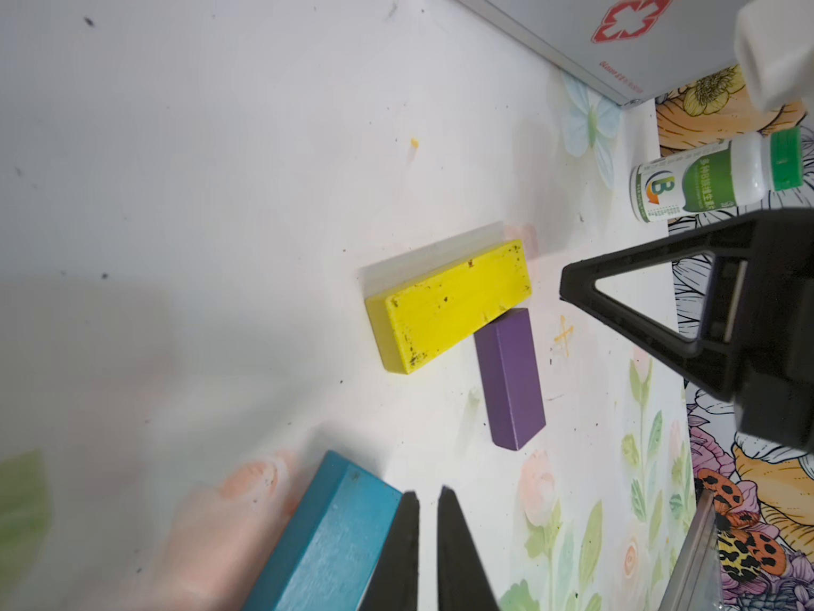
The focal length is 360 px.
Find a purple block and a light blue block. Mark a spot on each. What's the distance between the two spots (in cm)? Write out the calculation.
Purple block: pixel (505, 347), depth ≈ 17.0 cm
Light blue block: pixel (310, 585), depth ≈ 10.6 cm
Offset across the image ≈ 9.2 cm
Depth offset = 17.0 - 10.6 = 6.4 cm
Straight-line distance = √(offset across the image² + depth offset²) = √(9.2² + 6.4²) = 11.2 cm
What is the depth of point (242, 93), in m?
0.11
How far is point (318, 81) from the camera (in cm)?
12.7
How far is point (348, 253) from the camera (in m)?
0.13
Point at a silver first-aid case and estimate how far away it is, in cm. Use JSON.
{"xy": [636, 47], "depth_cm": 22.8}
